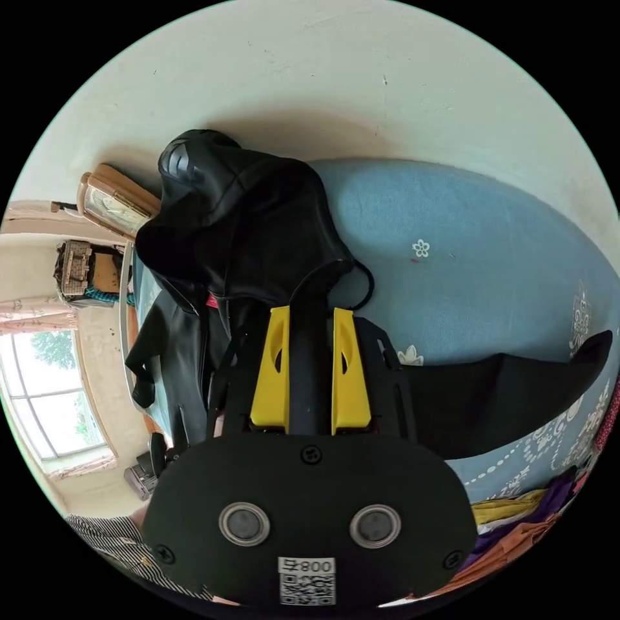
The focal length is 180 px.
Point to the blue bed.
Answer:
[465,246]

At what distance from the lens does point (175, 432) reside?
21.22 inches

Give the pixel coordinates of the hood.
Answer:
(212,188)

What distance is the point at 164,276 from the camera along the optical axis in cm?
40.3
